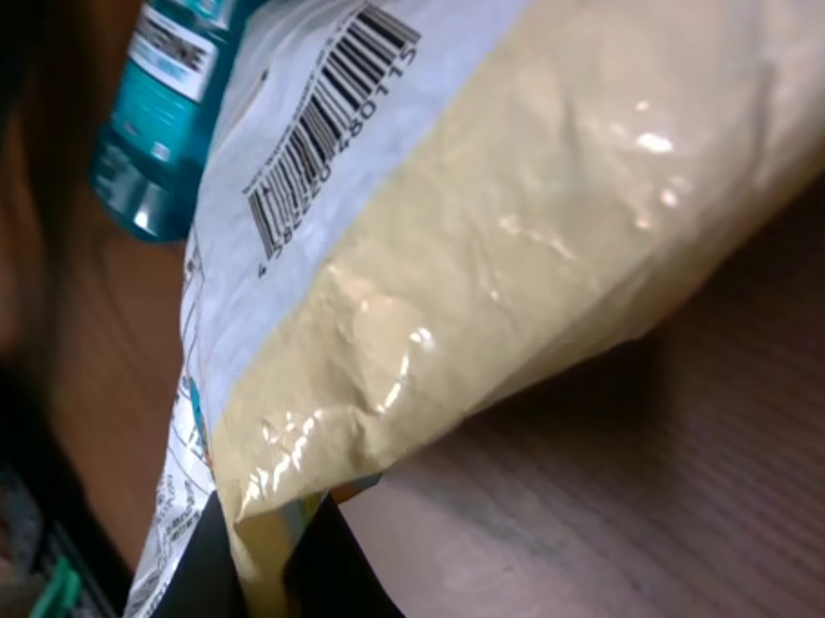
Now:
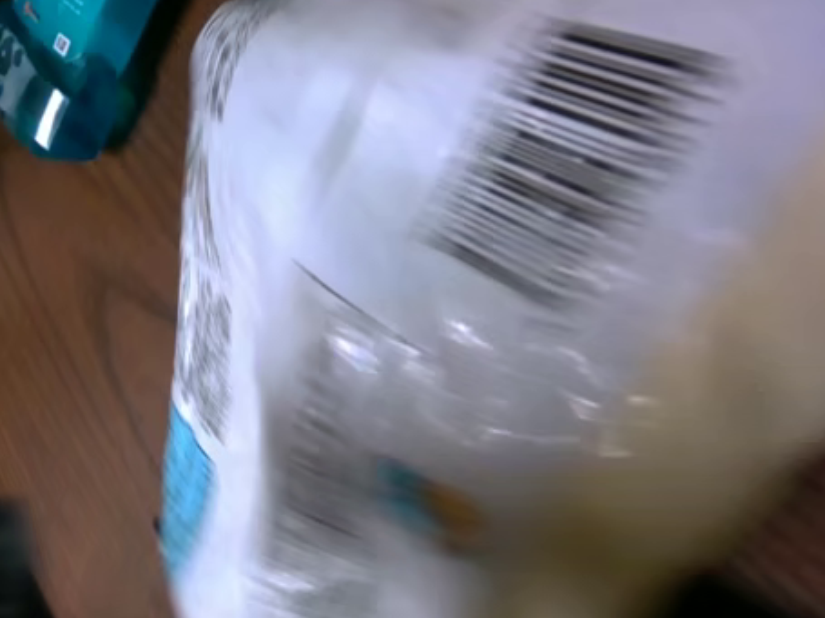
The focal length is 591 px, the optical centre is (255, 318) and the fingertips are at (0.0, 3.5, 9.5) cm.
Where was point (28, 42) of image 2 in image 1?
[131, 153]
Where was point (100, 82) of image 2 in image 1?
[191, 176]
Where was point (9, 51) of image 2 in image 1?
[115, 162]
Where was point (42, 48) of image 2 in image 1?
[144, 155]
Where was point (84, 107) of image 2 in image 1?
[179, 198]
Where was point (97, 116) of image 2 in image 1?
[189, 204]
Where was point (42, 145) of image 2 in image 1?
[150, 233]
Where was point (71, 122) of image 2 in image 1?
[169, 211]
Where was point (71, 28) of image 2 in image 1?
[166, 136]
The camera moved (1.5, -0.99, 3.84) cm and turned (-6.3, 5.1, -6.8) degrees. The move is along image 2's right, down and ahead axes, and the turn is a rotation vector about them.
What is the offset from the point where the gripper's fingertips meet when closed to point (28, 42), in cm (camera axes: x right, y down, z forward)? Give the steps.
Match in image 1: (131, 153)
Lens distortion: small
Without the rotation = (131, 153) rotated by (6.3, -5.1, 6.8) degrees = (95, 58)
Disparity in x = 95 − 28 = 67 px
Pixels from centre = 95 − 255 = -160 px
Depth = (focal length × move right − pixels from centre × move ahead) / disparity = (591 × 1.5 − (-160) × 3.84) / 67 = (886.5 − (-614.4)) / 67 = 1500.9 / 67 = 22.4 cm
Right of the camera ≈ -8.7 cm
Down from the camera ≈ -10.6 cm
Offset = (right, down, depth) − fingertips = (-8.7, -10.6, 22.4) − (0.0, 3.5, 9.5) = (-8.7, -14.1, 12.9) cm
Is that point where the fingertips would close? no
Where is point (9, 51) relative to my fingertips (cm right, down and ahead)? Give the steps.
Match in image 1: (115, 162)
Lens distortion: small
Without the rotation = (115, 162) rotated by (6.3, -5.1, 6.8) degrees = (77, 65)
Disparity in x = 77 − 9 = 68 px
Pixels from centre = 77 − 255 = -178 px
Depth = (focal length × move right − pixels from centre × move ahead) / disparity = (591 × 1.5 − (-178) × 3.84) / 68 = (886.5 − (-683.52)) / 68 = 1570.02 / 68 = 23.1 cm
Right of the camera = (x − centre x) × depth / focal length = (9 − 255) × 23.1 / 591 = -9.6 cm
Down from the camera = (y − centre y) × depth / focal length = (51 − 318) × 23.1 / 591 = -10.4 cm
Offset = (right, down, depth) − fingertips = (-9.6, -10.4, 23.1) − (0.0, 3.5, 9.5) = (-9.6, -13.9, 13.6) cm
Is that point where the fingertips would close? no
